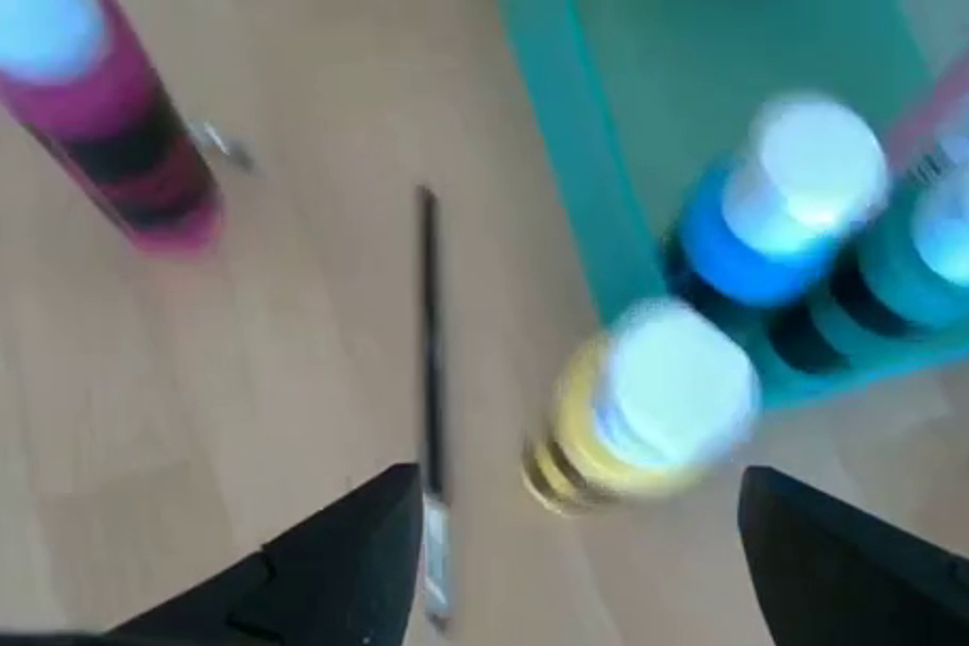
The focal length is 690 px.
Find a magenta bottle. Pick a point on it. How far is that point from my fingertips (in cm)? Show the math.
Where the fingertips would meet: pixel (590, 494), depth ≈ 10.9 cm
Magenta bottle: pixel (100, 107), depth ≈ 15.5 cm
Forward = object depth − fingertip depth = 15.5 − 10.9 = 4.6 cm
Right of the fingertips ≈ -10.6 cm
Down from the fingertips ≈ -8.0 cm
Total distance = √(forward² + right² + down²) = √(4.6² + (-10.6)² + (-8.0)²) = 14.1 cm
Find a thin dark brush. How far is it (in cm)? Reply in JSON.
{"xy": [430, 372], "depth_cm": 21.5}
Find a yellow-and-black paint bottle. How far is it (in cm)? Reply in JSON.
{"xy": [649, 421], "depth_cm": 11.9}
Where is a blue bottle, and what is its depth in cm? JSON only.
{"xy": [763, 202], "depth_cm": 14.0}
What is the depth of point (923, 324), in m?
0.17
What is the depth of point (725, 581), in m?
0.21
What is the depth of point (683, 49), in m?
0.27
